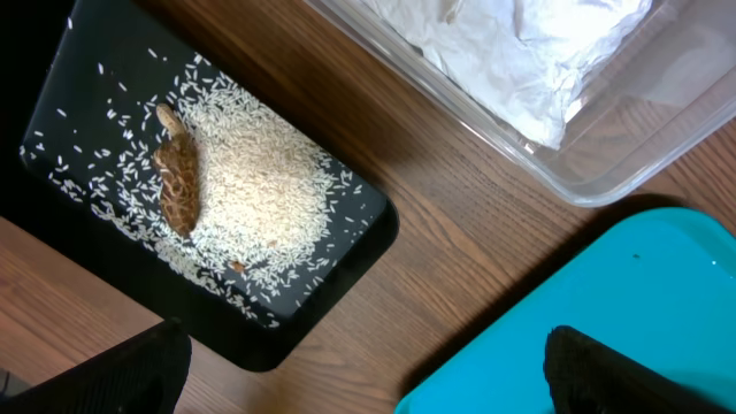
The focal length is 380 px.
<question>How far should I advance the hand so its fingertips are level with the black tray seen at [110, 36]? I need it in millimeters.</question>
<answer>200 millimetres</answer>
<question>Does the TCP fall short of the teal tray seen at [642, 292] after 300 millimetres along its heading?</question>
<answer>no</answer>
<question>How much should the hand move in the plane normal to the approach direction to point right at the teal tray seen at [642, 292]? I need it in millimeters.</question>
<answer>206 millimetres right, 108 millimetres down</answer>
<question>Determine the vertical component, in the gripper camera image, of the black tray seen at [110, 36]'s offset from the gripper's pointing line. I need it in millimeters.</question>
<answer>67 millimetres up</answer>
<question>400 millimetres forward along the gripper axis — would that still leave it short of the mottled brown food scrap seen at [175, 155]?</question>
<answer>no</answer>
